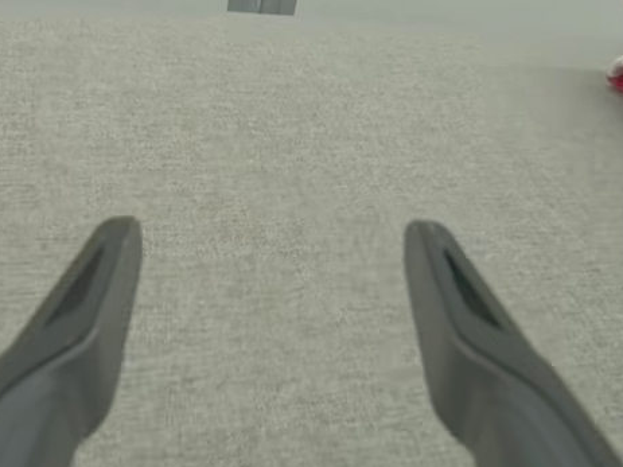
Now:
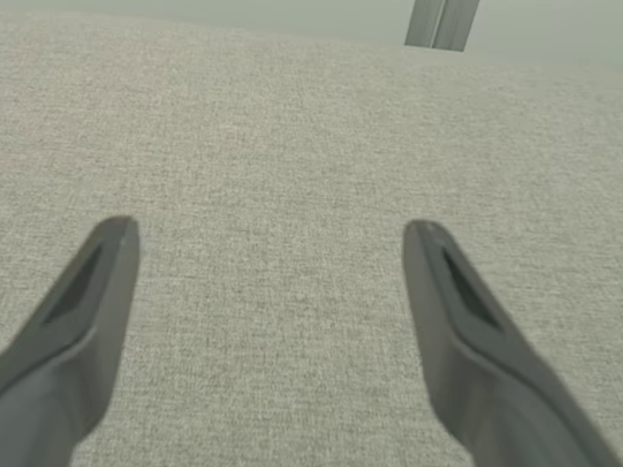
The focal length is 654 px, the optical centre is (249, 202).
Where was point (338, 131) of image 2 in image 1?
[86, 158]
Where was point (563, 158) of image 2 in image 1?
[400, 166]
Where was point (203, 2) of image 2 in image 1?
out of view
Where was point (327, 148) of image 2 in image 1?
[65, 192]
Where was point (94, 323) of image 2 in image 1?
on the gripper
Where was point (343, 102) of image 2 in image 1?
[102, 108]
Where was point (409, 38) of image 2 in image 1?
out of view
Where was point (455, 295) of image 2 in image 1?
on the gripper
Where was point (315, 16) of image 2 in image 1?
out of view
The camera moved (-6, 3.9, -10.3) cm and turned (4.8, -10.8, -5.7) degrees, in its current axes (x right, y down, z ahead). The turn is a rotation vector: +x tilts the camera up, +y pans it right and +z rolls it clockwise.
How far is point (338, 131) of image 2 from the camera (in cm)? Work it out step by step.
Match in image 1: (86, 158)
Lens distortion: small
Corrected for the turn = (86, 158) rotated by (-4.8, 10.8, 5.7) degrees = (215, 204)
Disparity in x = 215 - 338 = -123 px
Pixels from centre = 215 - 249 = -34 px
Depth = (focal length * move right - pixels from centre * move ahead) / disparity = (654 * (-6) - (-34) * (-10.3)) / (-123) = (-3924 - 350.2) / (-123) = -4274.2 / (-123) = 34.7 cm
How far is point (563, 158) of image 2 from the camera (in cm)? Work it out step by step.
Match in image 1: (400, 166)
Lens distortion: small
Corrected for the turn = (400, 166) rotated by (-4.8, 10.8, 5.7) degrees = (538, 243)
Disparity in y = 243 - 158 = 85 px
Pixels from centre = 243 - 202 = 41 px
Depth = (focal length * move down - pixels from centre * move ahead) / disparity = (654 * 3.9 - 41 * (-10.3)) / 85 = (2550.6 - (-422.3)) / 85 = 2972.9 / 85 = 35.0 cm
